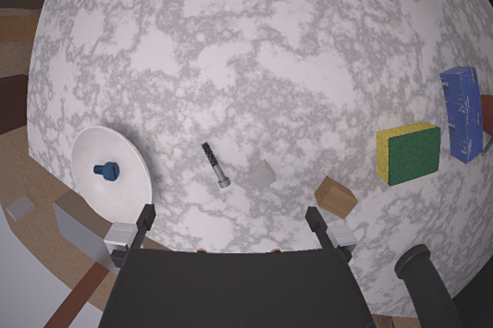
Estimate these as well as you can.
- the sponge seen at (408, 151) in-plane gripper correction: 21.2 cm right; 3.6 cm up
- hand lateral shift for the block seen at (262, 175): 4.0 cm right
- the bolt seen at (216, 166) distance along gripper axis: 11.8 cm
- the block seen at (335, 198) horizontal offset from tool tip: 13.0 cm right
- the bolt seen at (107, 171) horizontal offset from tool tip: 17.7 cm left
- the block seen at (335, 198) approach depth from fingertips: 6.8 cm
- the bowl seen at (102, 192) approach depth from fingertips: 15.4 cm
